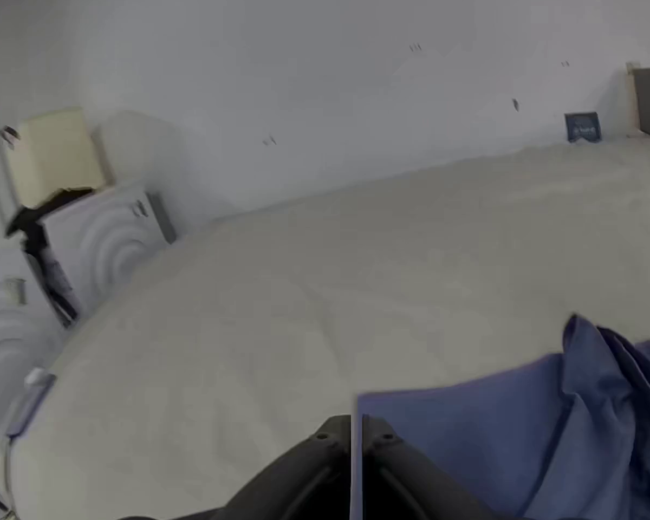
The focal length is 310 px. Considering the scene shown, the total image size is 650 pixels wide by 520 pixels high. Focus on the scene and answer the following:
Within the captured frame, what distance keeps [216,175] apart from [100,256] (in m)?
0.603

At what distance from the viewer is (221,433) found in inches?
12.46

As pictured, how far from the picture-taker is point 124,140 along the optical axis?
131.4 cm

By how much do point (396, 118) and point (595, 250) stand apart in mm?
899

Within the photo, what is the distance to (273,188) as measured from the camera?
1.280 meters

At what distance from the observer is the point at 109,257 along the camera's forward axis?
0.996 metres

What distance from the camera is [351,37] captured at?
98.4 centimetres

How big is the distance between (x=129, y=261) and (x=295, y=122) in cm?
85.9

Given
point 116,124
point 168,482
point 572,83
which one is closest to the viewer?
point 168,482

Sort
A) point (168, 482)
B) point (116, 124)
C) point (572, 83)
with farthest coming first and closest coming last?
1. point (116, 124)
2. point (572, 83)
3. point (168, 482)

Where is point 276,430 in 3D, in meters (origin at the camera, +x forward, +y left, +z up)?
(0.299, 0.057, -0.184)

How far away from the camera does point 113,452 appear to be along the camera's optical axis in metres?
0.326

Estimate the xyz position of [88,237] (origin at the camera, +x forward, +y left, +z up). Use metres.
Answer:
(0.914, 0.860, 0.098)

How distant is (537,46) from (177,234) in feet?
5.975

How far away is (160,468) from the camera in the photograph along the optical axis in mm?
285

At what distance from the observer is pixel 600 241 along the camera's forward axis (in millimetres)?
379

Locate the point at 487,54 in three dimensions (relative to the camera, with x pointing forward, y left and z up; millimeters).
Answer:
(901, -590, 804)

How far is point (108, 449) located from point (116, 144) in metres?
1.547

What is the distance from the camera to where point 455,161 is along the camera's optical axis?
1.093 meters

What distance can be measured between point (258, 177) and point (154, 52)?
0.849 metres

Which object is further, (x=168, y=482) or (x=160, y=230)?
(x=160, y=230)

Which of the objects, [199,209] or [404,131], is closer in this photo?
[404,131]

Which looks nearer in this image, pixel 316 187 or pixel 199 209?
pixel 316 187
